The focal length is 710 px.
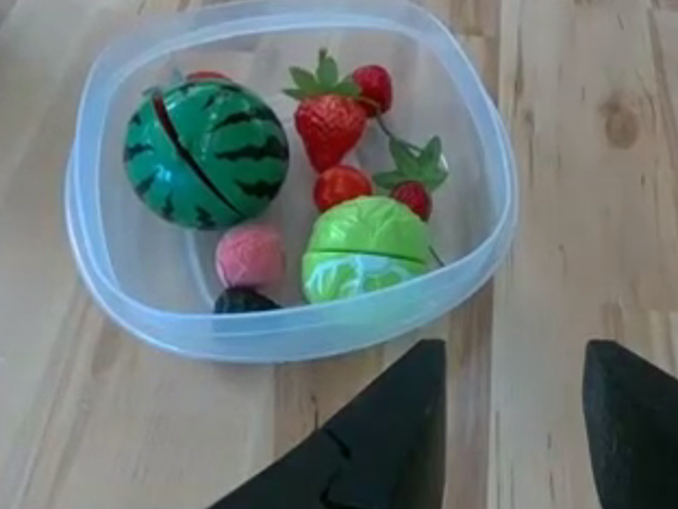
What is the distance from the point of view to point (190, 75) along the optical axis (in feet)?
1.234

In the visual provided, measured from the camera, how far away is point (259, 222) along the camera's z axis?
32.2 cm

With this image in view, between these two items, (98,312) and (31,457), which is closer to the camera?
(31,457)

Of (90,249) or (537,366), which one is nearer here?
(537,366)

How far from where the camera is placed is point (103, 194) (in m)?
0.338

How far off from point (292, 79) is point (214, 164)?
0.103 metres

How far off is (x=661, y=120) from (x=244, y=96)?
0.693ft

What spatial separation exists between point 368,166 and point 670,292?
0.150 metres

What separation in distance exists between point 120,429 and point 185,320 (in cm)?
4.8

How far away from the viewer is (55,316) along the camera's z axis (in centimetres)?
30.7

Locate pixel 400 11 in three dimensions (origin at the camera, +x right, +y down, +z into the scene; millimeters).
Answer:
(34, -130, 376)

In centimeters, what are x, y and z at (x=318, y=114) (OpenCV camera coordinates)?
(-0.8, -6.1, 31.0)

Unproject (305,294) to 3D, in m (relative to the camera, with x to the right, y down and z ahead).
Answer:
(-0.012, 0.016, 0.282)

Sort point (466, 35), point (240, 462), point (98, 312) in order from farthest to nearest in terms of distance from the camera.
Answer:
1. point (466, 35)
2. point (98, 312)
3. point (240, 462)

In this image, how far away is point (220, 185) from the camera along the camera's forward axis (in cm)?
29.0

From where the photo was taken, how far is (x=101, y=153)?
1.155 feet

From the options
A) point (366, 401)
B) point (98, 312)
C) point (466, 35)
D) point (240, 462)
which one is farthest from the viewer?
point (466, 35)

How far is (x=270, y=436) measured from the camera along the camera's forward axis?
10.77 inches

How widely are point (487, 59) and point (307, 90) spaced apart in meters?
0.103

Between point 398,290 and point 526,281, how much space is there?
0.076 meters

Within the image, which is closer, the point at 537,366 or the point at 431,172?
the point at 537,366

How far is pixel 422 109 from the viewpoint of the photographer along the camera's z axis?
0.356 meters

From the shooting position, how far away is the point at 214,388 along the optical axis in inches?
11.24
